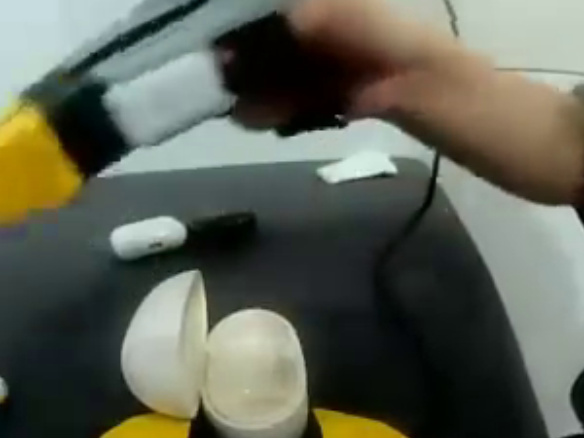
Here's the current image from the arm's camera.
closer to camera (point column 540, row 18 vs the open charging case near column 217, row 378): The open charging case near column 217, row 378
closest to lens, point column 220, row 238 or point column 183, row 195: Point column 220, row 238
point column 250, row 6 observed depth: 5in
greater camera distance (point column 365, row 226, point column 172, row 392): Point column 365, row 226
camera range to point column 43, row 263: 12in
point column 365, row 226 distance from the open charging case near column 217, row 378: 9in
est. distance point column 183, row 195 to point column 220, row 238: 8in
